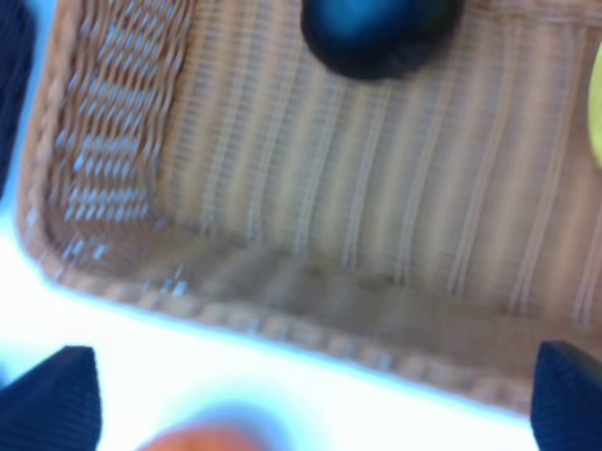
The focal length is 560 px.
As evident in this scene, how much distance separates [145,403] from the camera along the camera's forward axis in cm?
29.3

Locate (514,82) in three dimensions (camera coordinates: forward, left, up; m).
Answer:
(0.244, -0.092, 0.063)

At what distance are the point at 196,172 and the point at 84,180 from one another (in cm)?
5.2

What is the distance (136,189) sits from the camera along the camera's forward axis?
0.898 ft

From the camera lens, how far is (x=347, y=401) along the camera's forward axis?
26.9 cm

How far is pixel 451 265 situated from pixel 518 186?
43mm

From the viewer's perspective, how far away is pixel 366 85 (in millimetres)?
259

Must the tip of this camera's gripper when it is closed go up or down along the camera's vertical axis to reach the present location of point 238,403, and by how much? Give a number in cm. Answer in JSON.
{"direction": "down", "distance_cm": 5.5}

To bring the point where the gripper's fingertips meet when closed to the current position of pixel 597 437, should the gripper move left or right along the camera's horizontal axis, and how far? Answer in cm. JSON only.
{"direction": "right", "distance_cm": 4.5}

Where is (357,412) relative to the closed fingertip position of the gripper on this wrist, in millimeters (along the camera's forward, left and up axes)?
(148, -23, -55)

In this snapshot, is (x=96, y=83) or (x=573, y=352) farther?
(x=96, y=83)

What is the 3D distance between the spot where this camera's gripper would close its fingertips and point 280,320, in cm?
8.9

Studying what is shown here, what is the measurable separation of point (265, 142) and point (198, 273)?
74 millimetres

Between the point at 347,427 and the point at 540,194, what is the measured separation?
13.7 centimetres

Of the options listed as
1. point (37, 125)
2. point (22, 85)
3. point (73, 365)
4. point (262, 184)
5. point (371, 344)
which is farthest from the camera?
point (22, 85)

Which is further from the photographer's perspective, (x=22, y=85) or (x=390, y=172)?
(x=22, y=85)

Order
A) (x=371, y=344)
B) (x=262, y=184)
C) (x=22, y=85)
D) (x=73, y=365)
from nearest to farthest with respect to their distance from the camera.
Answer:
1. (x=73, y=365)
2. (x=371, y=344)
3. (x=262, y=184)
4. (x=22, y=85)

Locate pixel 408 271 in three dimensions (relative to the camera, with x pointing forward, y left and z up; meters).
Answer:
(0.249, -0.048, -0.018)

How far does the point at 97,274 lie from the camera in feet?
0.74

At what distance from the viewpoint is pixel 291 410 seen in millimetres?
275

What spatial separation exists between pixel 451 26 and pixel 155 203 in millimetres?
159

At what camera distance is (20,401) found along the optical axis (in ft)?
0.30

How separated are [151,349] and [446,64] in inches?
7.84

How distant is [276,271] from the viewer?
0.25m

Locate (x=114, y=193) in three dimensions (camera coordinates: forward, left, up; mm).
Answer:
(262, 85, 17)

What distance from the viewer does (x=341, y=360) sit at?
0.20 m
